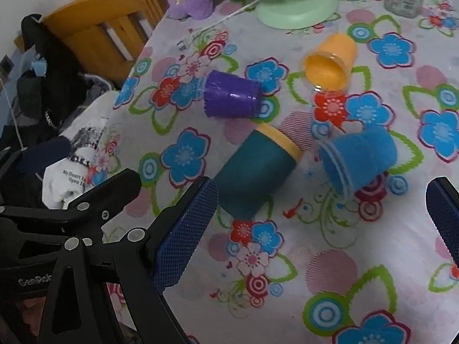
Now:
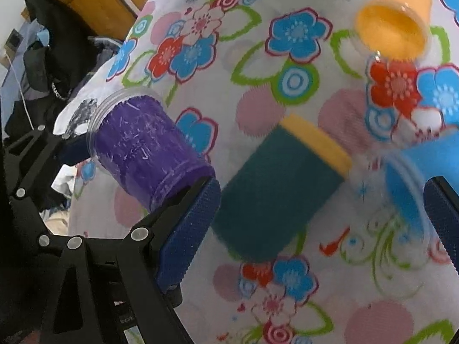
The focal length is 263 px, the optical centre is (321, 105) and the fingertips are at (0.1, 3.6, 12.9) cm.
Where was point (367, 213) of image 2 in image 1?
[313, 188]
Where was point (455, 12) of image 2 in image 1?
[378, 53]
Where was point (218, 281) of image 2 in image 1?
[211, 246]
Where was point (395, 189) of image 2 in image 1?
[330, 172]
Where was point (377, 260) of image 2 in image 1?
[322, 219]
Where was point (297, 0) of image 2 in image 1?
[264, 51]
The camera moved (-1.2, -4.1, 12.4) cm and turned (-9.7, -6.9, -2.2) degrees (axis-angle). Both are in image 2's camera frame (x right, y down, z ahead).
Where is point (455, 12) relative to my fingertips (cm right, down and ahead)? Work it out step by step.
In image 1: (378, 53)
Lens distortion: too large to triangulate
Depth ≈ 27.9 cm
Right of the camera ≈ 16.5 cm
Down from the camera ≈ -11.6 cm
Offset = (right, down, depth) - fingertips = (16.5, -11.6, 27.9) - (0.1, 3.6, 12.9) = (16.4, -15.2, 15.0) cm
If I closed now, would that point be between the fingertips? no
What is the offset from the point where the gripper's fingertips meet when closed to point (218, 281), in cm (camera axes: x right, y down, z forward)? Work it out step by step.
In image 1: (211, 246)
Lens distortion: too large to triangulate
Depth ≈ 18.8 cm
Right of the camera ≈ -9.4 cm
Down from the camera ≈ 16.1 cm
Offset = (right, down, depth) - fingertips = (-9.4, 16.1, 18.8) - (0.1, 3.6, 12.9) = (-9.5, 12.5, 5.9) cm
If I closed now, would that point be between the fingertips? no
